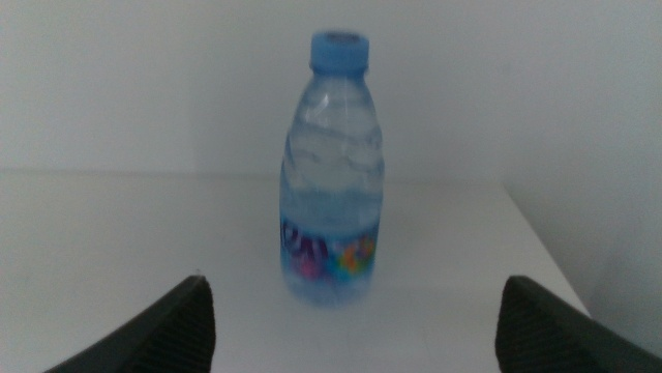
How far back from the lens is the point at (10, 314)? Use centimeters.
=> 29.3 cm
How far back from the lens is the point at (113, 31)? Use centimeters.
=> 38.1 cm
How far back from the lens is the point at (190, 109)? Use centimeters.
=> 42.0 cm
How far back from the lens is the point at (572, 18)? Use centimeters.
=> 39.4 cm
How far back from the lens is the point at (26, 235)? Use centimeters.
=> 36.0 cm
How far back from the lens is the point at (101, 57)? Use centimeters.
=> 39.2 cm
